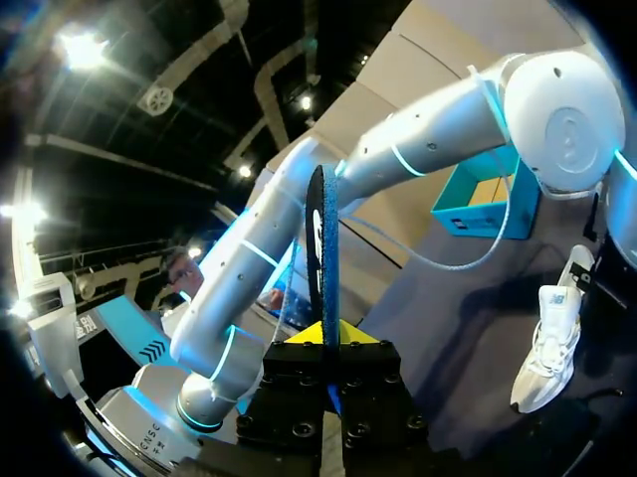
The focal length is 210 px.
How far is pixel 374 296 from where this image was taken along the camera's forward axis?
2.12 metres

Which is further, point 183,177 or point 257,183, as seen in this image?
point 183,177

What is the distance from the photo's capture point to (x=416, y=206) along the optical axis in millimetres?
2137

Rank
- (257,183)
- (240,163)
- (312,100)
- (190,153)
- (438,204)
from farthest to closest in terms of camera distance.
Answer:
(240,163) > (312,100) > (190,153) > (257,183) > (438,204)

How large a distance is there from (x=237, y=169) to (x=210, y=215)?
5.282 feet

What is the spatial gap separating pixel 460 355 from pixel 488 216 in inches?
14.76

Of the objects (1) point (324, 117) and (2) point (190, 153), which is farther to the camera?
(2) point (190, 153)

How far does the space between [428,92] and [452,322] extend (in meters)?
2.21

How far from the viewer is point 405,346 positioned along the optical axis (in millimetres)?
593

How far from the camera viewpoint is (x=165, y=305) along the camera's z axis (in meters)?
4.62

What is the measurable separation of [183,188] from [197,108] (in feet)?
7.01

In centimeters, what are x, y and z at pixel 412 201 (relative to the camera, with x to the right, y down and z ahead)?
(86.9, -47.1, 213.0)

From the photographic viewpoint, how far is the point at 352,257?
6.446 feet

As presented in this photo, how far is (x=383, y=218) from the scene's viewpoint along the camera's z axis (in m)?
1.99

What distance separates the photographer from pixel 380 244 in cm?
191.6

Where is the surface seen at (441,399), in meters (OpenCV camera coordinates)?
(0.253, 0.362, 0.337)

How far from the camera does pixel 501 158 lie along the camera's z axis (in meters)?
0.52
